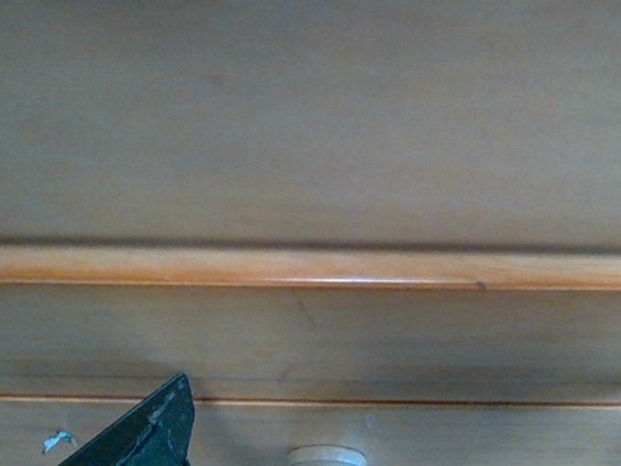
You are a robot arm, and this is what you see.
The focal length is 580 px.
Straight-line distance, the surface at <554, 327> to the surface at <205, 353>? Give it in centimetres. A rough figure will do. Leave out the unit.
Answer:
5
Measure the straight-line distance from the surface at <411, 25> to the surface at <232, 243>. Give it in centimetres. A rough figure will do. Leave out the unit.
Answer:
4
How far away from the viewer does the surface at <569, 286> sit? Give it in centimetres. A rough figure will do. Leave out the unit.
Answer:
7
